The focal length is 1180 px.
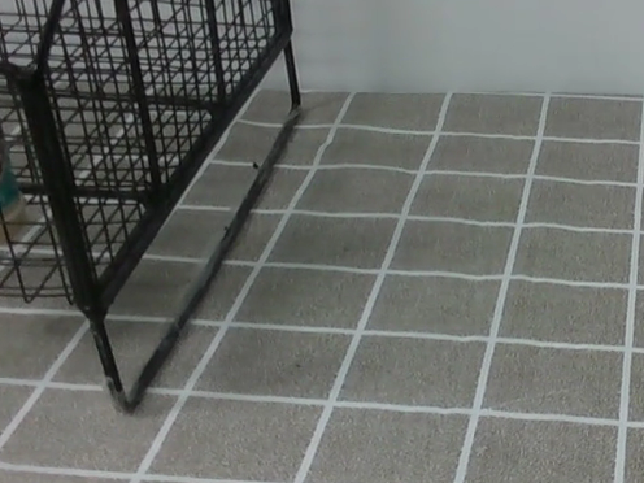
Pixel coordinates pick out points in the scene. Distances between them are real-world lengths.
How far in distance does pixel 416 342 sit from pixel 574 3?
0.764 ft

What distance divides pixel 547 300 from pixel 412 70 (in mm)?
211

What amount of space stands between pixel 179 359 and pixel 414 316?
0.084 m

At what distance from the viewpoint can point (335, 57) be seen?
619mm

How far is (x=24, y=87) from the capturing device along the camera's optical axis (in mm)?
368

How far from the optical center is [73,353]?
0.439 meters

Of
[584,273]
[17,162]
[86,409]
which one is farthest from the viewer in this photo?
[17,162]

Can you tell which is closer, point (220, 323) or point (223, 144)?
point (220, 323)

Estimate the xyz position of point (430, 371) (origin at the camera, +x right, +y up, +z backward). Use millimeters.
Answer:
(37, -45, -407)

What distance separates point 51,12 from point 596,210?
0.772 feet

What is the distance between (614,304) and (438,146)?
0.510 ft

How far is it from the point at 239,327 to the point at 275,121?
0.174 metres

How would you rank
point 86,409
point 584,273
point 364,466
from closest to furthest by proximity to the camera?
point 364,466, point 86,409, point 584,273

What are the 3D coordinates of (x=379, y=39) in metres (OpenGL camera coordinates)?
(0.029, 0.103, -0.608)

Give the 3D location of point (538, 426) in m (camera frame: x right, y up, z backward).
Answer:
(0.069, -0.060, -0.375)

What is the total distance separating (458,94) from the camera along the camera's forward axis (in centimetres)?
60.7

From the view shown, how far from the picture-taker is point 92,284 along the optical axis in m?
0.402

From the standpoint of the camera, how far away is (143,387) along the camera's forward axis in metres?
0.416

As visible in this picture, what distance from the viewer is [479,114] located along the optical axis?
586 millimetres

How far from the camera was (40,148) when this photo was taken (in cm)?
37.9

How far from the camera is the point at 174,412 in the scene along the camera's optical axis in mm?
404

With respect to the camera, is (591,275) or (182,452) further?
(591,275)

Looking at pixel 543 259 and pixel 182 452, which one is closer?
pixel 182 452
